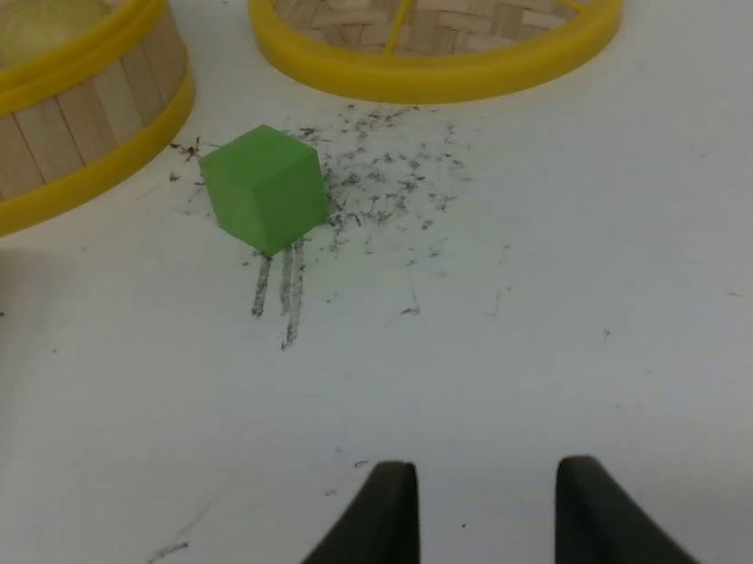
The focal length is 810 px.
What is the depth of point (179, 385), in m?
0.280
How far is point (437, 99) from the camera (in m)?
0.409
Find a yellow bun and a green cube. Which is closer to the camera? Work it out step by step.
Yellow bun: pixel (46, 21), depth ≈ 37.7 cm
Green cube: pixel (266, 197), depth ≈ 31.4 cm
Depths: 31.4 < 37.7
Answer: green cube
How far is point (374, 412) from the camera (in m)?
0.268
